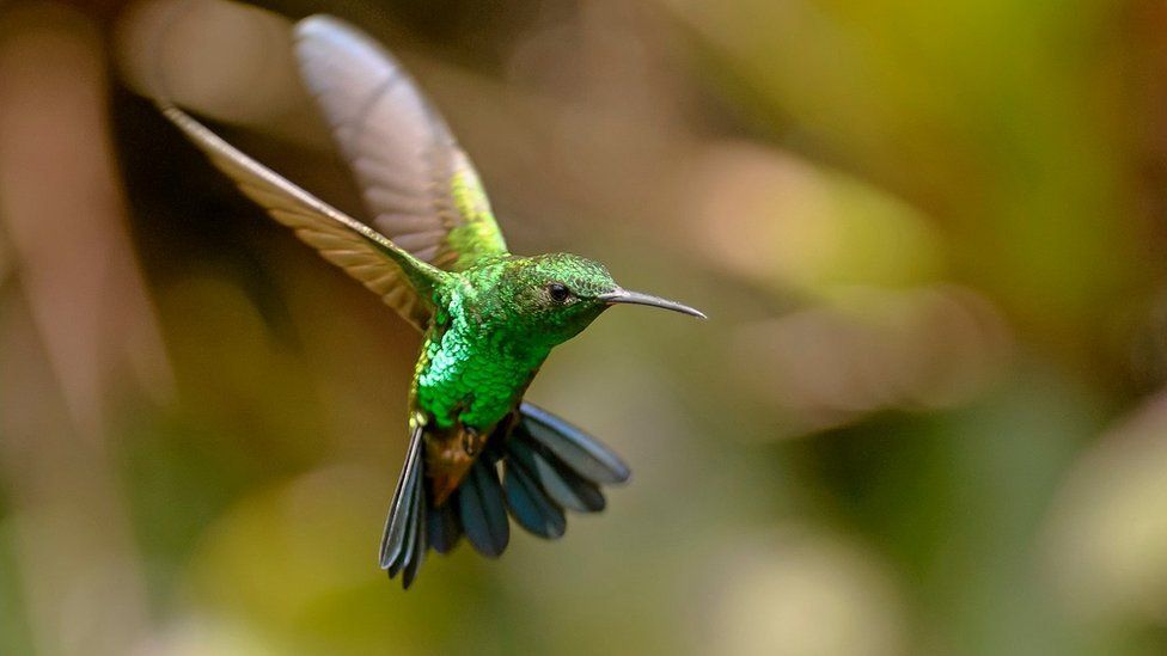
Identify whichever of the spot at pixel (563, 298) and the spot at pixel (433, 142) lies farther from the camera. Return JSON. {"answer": "spot at pixel (433, 142)"}
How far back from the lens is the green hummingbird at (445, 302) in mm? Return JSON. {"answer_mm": 294}
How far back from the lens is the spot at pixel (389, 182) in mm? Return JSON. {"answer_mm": 330}
